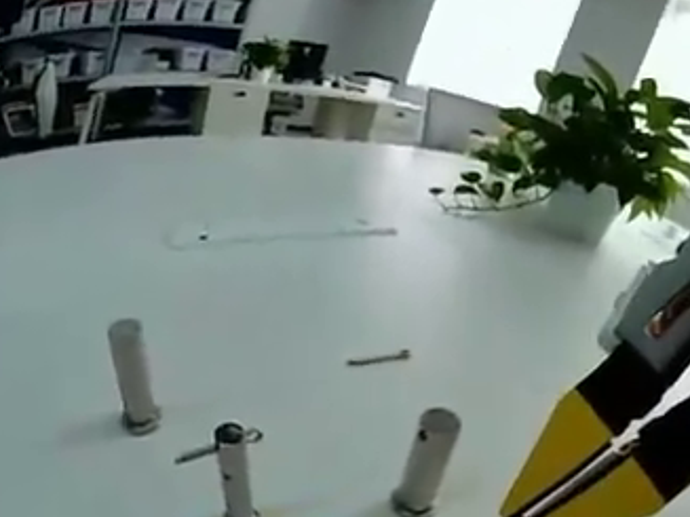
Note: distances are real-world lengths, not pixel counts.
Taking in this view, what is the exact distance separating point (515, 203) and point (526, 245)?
0.189 m

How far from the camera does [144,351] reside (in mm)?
229

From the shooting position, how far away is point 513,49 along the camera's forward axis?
3.131 m

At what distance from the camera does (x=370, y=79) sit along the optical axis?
12.614 ft

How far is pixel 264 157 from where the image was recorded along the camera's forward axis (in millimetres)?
872

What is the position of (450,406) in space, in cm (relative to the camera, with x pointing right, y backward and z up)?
(7.2, -29.4, -10.3)

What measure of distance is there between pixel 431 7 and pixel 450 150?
3174 mm

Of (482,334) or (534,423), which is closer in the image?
(534,423)

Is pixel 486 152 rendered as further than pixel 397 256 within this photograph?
Yes

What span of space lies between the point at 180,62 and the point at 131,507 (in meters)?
5.091

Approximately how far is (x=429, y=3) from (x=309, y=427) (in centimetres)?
474.1

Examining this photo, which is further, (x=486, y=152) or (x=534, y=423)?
(x=486, y=152)

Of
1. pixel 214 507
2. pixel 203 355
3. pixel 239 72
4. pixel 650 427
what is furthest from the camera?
pixel 239 72

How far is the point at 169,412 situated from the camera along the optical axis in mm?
254

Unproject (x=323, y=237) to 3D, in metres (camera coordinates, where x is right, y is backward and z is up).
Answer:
(-0.026, -0.535, 0.025)

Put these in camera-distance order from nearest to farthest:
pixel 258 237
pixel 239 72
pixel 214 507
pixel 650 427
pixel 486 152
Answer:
1. pixel 650 427
2. pixel 214 507
3. pixel 258 237
4. pixel 486 152
5. pixel 239 72

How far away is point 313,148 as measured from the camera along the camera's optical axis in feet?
3.305

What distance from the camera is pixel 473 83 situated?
349.7 centimetres

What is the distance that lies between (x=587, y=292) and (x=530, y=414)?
33.0cm

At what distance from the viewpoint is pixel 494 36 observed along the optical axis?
330.0cm

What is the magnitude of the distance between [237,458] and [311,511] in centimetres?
6.5

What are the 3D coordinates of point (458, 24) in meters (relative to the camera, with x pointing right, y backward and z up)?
(0.854, -3.688, 2.218)

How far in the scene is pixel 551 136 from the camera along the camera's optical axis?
72.4 centimetres
